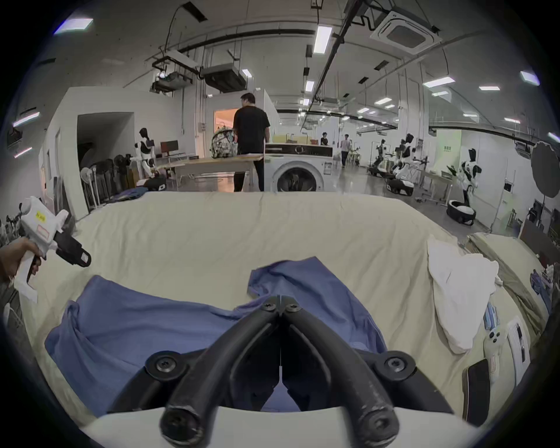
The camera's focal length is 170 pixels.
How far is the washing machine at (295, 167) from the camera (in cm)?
145.5
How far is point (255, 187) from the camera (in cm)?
151.6
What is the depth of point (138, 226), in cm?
49.7
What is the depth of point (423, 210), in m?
2.475
